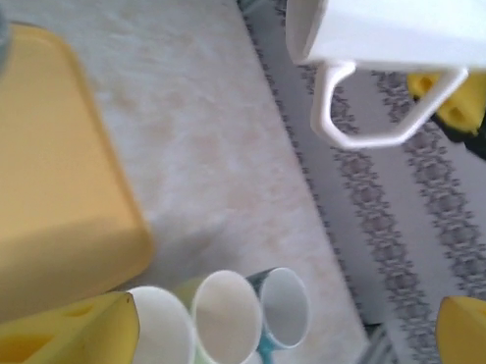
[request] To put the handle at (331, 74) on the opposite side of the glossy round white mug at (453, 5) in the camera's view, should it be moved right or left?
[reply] right
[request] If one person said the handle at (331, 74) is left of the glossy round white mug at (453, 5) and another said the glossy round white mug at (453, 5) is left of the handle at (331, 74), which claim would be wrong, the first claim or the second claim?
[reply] the second claim
